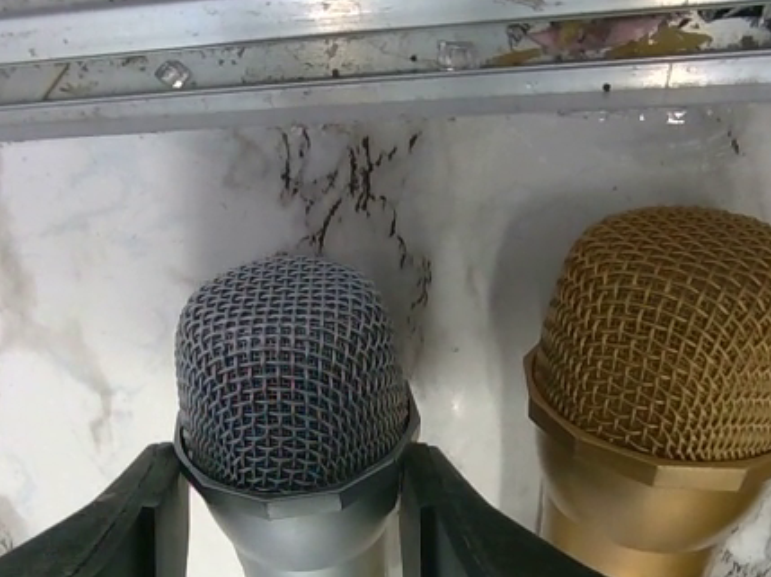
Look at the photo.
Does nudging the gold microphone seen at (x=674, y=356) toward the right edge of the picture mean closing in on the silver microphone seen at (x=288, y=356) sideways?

no

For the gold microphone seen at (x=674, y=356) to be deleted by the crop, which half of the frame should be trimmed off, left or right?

right

